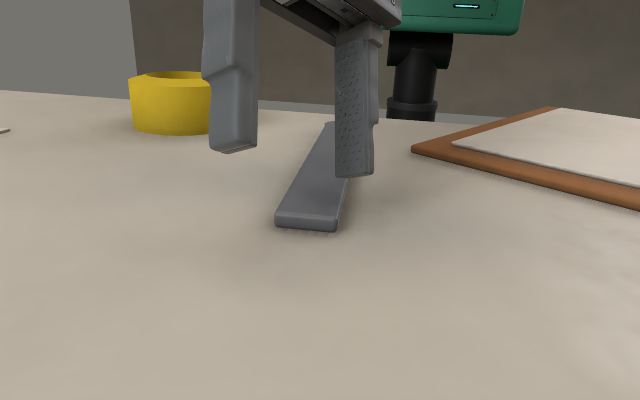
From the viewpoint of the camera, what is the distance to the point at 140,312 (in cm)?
16.4

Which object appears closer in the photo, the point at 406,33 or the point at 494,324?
the point at 494,324

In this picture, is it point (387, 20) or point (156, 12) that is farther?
point (156, 12)

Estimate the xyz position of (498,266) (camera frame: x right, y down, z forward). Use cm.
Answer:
(8.5, 3.2, 20.8)

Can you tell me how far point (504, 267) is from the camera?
0.208 metres

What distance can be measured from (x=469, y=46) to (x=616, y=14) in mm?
1418

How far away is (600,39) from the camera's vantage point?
447.3 cm

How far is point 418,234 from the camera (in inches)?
9.32

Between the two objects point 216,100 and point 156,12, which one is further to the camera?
point 156,12

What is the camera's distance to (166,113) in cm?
40.2

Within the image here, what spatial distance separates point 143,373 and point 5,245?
0.121m

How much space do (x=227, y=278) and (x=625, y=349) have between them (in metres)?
0.154

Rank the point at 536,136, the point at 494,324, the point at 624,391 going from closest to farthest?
the point at 624,391 → the point at 494,324 → the point at 536,136

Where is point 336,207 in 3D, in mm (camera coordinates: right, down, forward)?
(9, 4, 241)

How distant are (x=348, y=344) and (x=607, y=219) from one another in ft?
0.677

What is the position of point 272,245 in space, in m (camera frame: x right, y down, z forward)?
(-0.024, 0.023, 0.218)

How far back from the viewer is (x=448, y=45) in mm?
962

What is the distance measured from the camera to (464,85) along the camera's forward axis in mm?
4833

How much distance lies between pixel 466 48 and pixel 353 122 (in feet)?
16.354

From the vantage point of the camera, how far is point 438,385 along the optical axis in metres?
0.137

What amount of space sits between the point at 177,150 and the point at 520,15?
788 mm

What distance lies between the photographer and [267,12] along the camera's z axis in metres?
4.867

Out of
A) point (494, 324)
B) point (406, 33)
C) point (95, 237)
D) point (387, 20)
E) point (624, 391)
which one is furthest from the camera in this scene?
point (406, 33)
